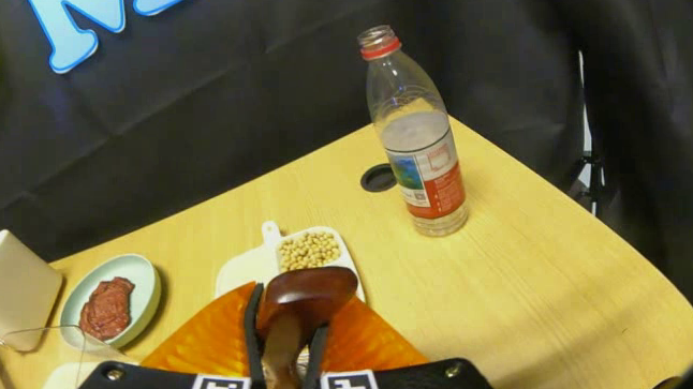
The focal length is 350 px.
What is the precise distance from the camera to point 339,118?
597mm

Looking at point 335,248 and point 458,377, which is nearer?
point 458,377

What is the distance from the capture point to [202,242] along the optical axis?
17.41 inches

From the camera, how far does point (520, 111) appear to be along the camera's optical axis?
0.560 metres

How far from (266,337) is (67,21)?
62.5 centimetres

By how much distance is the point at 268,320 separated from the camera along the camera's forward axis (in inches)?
4.00

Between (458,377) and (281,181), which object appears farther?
(281,181)

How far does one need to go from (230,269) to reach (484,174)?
0.299m

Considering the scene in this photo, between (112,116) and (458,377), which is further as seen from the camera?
(112,116)

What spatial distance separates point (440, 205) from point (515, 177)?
106mm

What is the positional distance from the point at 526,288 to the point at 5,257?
2.145 feet

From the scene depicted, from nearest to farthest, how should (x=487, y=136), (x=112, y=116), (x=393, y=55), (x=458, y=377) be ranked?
(x=458, y=377) < (x=393, y=55) < (x=112, y=116) < (x=487, y=136)

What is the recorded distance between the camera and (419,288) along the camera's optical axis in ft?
0.905

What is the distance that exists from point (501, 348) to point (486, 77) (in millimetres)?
505

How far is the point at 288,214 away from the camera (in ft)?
1.392

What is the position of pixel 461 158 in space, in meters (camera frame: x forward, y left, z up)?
(0.382, -0.134, 0.042)

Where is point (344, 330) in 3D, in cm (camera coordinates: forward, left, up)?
(10.8, -0.1, -5.2)

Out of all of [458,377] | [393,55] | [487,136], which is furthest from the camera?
[487,136]

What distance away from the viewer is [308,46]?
512mm

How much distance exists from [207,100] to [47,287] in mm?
472

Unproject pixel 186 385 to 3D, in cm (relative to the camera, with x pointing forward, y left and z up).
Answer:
(6.7, 3.5, -5.6)

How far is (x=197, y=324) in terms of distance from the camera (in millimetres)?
102

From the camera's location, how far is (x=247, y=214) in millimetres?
459
